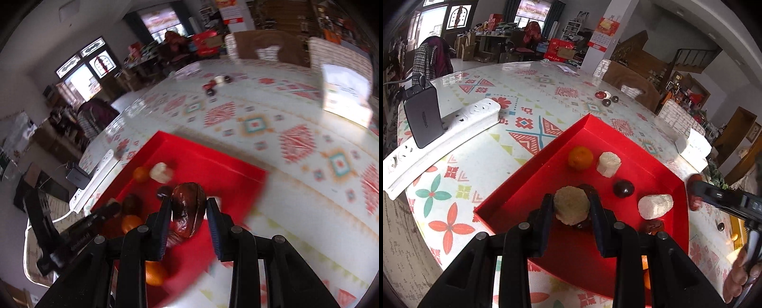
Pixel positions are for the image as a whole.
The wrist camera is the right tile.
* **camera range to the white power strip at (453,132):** 14 centimetres
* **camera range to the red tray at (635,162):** 26 centimetres
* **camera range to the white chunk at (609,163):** 19 centimetres
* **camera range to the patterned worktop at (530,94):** 31 centimetres
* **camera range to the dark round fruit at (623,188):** 18 centimetres
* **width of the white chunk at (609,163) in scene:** 3 centimetres
